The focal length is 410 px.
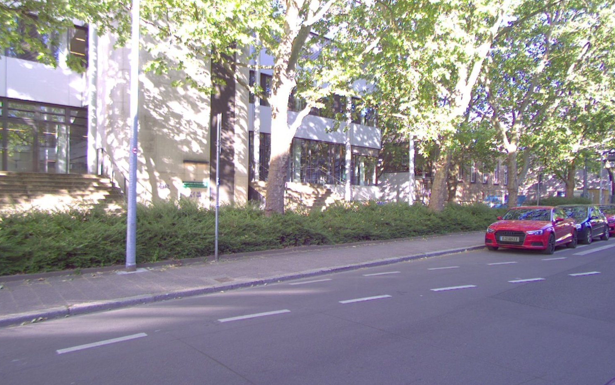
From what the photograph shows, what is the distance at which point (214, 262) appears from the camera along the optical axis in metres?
8.87

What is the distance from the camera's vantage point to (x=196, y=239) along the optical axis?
29.9 ft

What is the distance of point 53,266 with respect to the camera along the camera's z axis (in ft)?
23.1

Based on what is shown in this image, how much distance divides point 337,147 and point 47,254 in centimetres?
3181

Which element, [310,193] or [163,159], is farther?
[310,193]

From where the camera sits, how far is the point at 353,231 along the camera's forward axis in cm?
1296

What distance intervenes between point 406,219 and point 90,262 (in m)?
11.2

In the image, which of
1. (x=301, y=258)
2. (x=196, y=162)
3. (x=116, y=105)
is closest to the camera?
(x=301, y=258)

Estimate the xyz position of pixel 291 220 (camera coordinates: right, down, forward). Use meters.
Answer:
(-0.45, 0.76, 11.24)

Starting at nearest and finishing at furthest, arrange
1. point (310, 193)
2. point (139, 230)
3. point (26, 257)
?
1. point (26, 257)
2. point (139, 230)
3. point (310, 193)

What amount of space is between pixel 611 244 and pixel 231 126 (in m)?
15.4

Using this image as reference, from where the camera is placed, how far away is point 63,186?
13.8 m

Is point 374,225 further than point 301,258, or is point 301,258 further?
point 374,225

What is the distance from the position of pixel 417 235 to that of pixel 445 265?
213 inches

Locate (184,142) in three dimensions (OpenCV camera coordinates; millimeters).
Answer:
(-5351, -2082, 17338)

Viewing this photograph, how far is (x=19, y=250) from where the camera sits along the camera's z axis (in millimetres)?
6783

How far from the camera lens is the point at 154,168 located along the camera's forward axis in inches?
646

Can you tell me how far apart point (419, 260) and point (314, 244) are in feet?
9.13

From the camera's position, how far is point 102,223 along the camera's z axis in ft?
28.4

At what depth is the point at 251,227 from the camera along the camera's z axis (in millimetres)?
10545

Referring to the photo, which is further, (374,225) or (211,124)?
(211,124)

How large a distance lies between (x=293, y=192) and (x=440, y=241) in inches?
338

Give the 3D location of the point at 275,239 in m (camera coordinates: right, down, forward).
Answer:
(-0.83, 1.19, 10.57)
